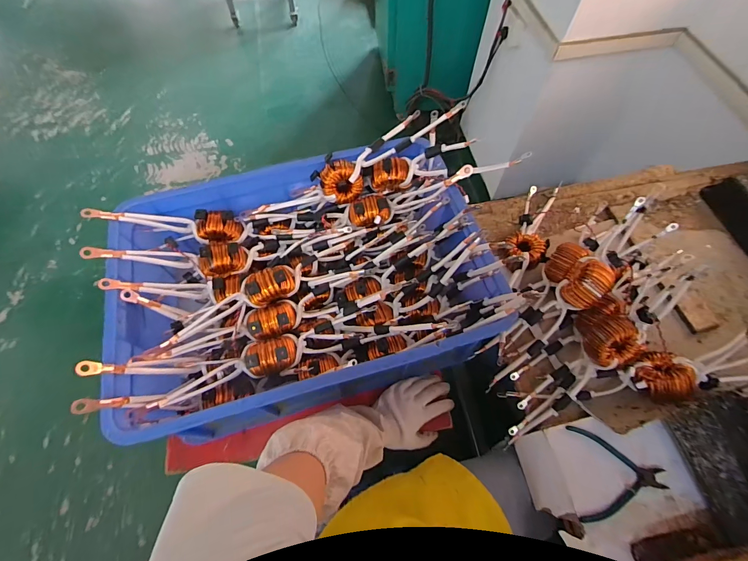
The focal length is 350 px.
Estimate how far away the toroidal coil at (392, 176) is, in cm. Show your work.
Edge pixels: (371, 175), (408, 175)
Actual span across the view ≈ 7.4 cm
Apparent span = 408 − 371 = 37 px
Depth = focal length × actual span ÷ apparent span = 350 × 7.4 ÷ 37 = 70.0 cm
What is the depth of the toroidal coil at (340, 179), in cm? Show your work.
Edge pixels: (319, 181), (364, 182)
Actual span across the view ≈ 8.6 cm
Apparent span = √((364 − 319)² + (182 − 181)²) = 45 px
Depth = focal length × actual span ÷ apparent span = 350 × 8.6 ÷ 45 = 66.9 cm
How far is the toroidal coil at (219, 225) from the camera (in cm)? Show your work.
Edge pixels: (193, 226), (245, 228)
Actual span across the view ≈ 9.8 cm
Apparent span = √((245 − 193)² + (228 − 226)²) = 52 px
Depth = focal length × actual span ÷ apparent span = 350 × 9.8 ÷ 52 = 66.0 cm
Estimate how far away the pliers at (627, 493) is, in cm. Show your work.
Edge pixels: (565, 426), (668, 488)
Actual span across the view ≈ 17.7 cm
Apparent span = √((668 − 565)² + (488 − 426)²) = 120 px
Depth = focal length × actual span ÷ apparent span = 350 × 17.7 ÷ 120 = 51.6 cm
